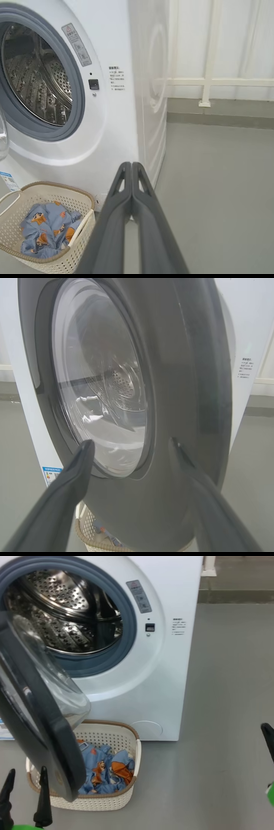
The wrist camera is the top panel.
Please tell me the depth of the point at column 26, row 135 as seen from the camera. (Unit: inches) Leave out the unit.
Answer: 21.6
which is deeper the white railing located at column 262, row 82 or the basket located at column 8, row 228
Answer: white railing
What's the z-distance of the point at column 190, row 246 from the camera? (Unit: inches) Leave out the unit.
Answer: 21.2
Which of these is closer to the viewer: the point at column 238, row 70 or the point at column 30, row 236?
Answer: point at column 30, row 236
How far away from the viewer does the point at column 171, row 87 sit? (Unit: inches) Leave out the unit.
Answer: 47.7
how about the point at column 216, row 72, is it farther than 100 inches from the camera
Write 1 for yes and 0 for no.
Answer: 0
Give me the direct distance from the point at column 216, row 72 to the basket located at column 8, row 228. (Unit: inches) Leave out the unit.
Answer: 47.0
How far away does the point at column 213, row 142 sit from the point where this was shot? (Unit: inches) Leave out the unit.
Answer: 38.4
